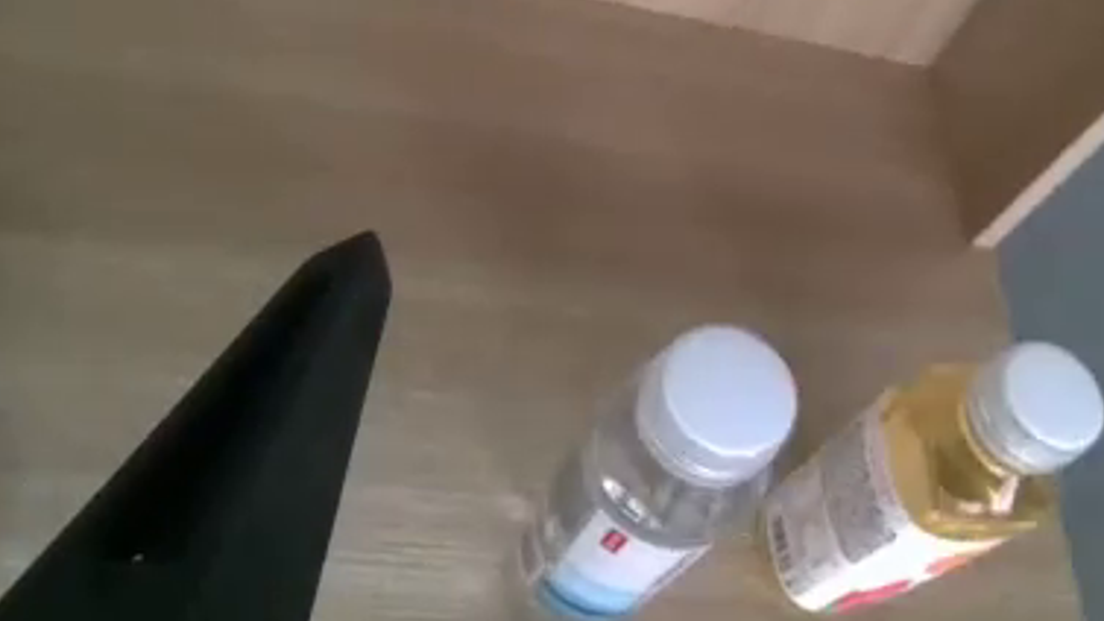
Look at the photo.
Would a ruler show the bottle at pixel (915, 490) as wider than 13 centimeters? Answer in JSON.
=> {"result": false}
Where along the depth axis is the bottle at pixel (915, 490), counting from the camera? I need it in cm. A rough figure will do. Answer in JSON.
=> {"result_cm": 33}
